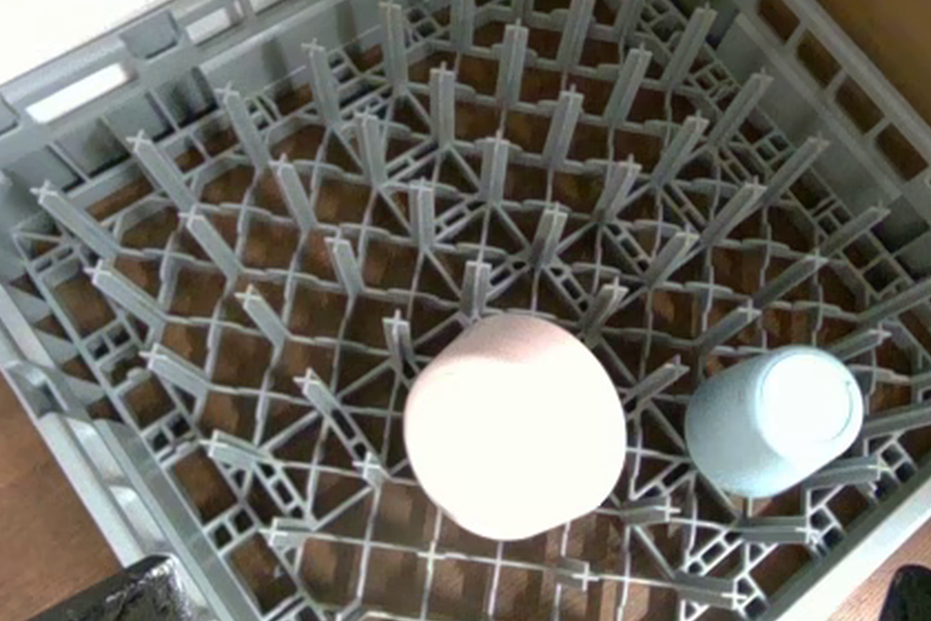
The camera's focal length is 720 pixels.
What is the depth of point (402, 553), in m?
0.426
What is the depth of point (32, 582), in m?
0.410
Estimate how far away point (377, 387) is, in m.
0.447
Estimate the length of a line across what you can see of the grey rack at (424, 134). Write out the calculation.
True span ≈ 49.0 cm
Edge pixels: (111, 542), (860, 54)
Apparent span = √((860 - 111)² + (542 - 54)²) = 894 px
